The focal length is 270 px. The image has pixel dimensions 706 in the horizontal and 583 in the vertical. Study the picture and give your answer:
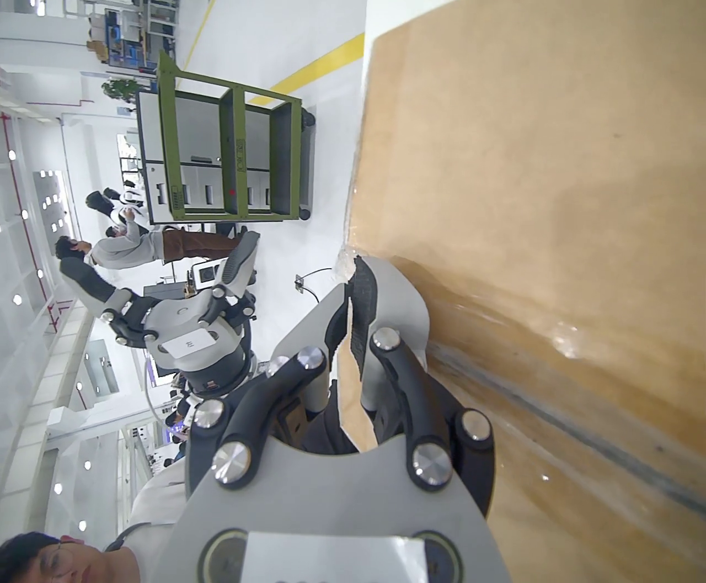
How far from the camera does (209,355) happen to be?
23.3cm

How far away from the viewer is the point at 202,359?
0.233 meters

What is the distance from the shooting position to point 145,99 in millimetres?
1183

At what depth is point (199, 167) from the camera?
4.567ft

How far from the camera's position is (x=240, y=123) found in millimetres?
1168

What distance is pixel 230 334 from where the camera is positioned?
238mm

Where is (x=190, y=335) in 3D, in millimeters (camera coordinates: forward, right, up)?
(221, -123, -43)

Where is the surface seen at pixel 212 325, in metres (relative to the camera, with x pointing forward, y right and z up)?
(0.225, -0.106, -0.035)

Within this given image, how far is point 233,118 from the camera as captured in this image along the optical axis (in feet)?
3.760

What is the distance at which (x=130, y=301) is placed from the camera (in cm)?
23.0

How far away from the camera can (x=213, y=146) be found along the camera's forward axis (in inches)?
53.66

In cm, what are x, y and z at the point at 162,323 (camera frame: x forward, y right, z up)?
(22.0, -14.6, -3.3)
